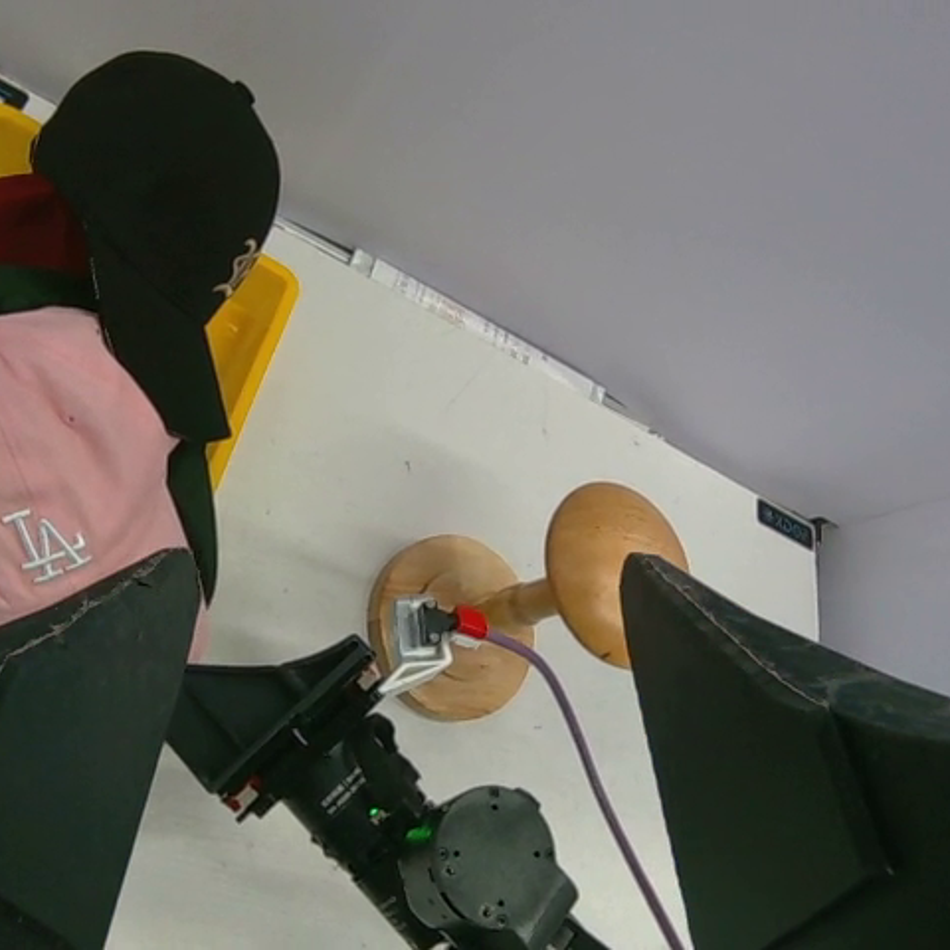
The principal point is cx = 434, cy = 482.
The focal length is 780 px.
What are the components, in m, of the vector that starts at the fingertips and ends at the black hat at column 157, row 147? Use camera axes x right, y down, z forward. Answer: [-0.149, -0.203, 0.280]
